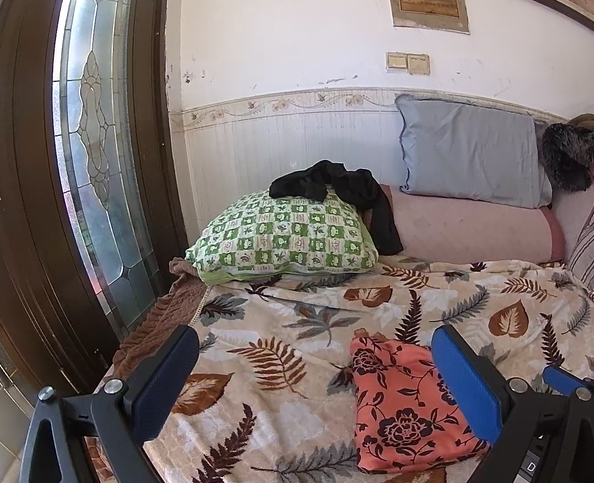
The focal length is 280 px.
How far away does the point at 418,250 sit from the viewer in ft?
2.612

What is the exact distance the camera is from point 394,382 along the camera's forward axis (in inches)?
14.89

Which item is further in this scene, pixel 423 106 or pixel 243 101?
pixel 243 101

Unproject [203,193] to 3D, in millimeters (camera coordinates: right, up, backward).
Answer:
(-462, 238, -1286)

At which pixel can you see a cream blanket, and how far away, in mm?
(269, 432), 349 mm

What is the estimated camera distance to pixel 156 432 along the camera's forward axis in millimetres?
65

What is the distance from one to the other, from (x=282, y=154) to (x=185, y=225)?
0.591 metres

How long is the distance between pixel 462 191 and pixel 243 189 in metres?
0.914

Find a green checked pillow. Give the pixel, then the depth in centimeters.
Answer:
(283, 239), 72.0 centimeters

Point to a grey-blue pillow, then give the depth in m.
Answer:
(470,150), 0.788 m

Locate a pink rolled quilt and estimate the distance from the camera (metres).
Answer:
[470,226], 0.760 metres

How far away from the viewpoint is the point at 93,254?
775 millimetres

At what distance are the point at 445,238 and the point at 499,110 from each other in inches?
21.84

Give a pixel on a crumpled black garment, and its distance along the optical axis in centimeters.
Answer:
(337, 191), 85.8 centimeters

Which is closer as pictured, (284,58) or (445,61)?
(445,61)

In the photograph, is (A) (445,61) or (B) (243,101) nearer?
(A) (445,61)

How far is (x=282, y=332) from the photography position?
0.588 meters

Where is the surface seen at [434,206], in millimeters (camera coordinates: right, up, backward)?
(455, 120, -829)

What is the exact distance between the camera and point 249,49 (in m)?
0.955

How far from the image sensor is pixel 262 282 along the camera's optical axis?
0.773 m

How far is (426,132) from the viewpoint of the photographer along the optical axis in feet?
2.701

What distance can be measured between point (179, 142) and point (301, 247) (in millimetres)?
867
